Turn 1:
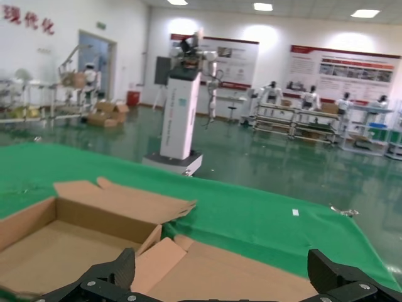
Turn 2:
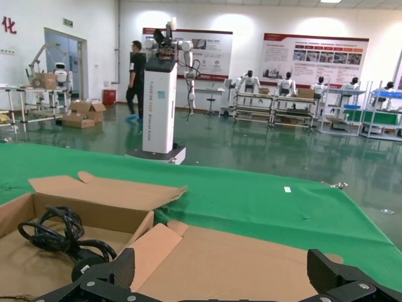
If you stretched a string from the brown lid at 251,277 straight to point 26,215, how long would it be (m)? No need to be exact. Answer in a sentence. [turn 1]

Taking depth into account, the brown lid at 251,277 and point 26,215 are 0.4 m apart.

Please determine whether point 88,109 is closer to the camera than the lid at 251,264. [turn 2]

No.

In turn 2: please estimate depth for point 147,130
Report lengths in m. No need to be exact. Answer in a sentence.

The image puts point 147,130 at a depth of 2.6 m.

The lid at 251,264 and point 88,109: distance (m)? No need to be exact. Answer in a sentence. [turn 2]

Between the lid at 251,264 and point 88,109, the distance is 5.2 m.

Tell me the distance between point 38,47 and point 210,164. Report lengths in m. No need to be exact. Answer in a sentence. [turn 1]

The segment joining point 38,47 and point 210,164 has a length of 4.3 m.

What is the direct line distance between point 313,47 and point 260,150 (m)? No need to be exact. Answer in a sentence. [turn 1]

Measured in 3D, the distance from point 313,47 to point 260,150 is 3.5 m.

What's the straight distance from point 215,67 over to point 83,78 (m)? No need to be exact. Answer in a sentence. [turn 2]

The real-world distance between point 215,67 and point 83,78 is approximately 3.5 m.

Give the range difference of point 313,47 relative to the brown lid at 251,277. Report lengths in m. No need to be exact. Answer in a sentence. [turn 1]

Relative to the brown lid at 251,277, point 313,47 is further back by 5.8 m.

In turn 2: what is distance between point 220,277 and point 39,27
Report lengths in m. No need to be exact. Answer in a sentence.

The segment joining point 220,277 and point 39,27 has a length of 6.5 m.

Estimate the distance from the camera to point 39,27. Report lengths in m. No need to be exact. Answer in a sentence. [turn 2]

In camera coordinates, point 39,27 has a depth of 5.1 m.

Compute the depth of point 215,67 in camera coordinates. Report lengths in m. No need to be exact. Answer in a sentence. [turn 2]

Seen from the camera, point 215,67 lies at a depth of 6.7 m.

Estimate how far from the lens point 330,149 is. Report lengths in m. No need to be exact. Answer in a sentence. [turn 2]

Point 330,149 sits 4.4 m from the camera.

